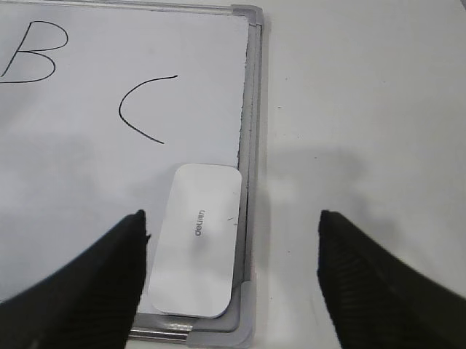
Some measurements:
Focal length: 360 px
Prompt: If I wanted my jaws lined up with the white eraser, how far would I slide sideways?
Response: left: 2.6 centimetres

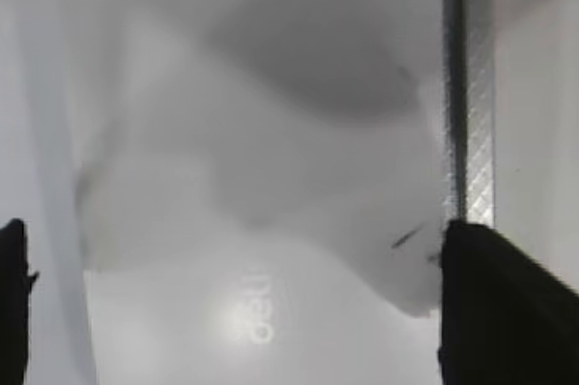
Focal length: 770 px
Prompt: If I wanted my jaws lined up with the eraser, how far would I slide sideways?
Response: right: 0.5 centimetres

